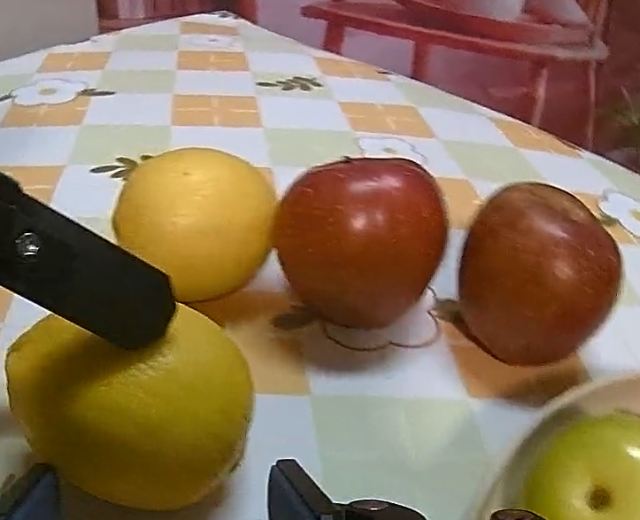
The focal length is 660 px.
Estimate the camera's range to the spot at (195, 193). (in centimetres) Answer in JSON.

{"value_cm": 22.0}

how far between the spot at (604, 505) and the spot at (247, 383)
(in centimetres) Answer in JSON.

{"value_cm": 9.1}

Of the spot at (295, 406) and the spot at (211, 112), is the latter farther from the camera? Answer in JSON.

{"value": true}

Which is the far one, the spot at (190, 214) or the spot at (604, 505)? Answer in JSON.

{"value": "spot at (190, 214)"}

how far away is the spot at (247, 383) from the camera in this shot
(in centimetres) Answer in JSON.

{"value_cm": 15.6}

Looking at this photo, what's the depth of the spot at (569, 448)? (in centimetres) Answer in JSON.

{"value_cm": 15.0}

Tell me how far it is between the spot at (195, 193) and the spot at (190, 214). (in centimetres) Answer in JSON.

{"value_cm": 0.8}

